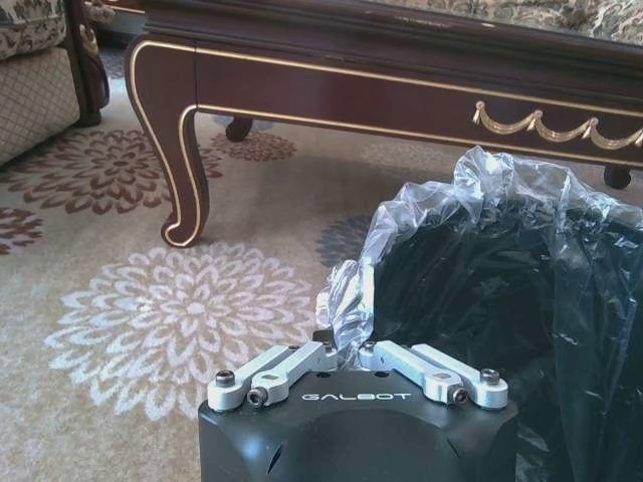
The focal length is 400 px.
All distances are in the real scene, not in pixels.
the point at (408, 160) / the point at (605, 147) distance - 81.3 centimetres.
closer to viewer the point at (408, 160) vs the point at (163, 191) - The point at (163, 191).
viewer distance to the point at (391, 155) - 155.8 centimetres.
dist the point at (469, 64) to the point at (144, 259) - 72.2 centimetres.
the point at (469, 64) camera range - 66.8 centimetres.
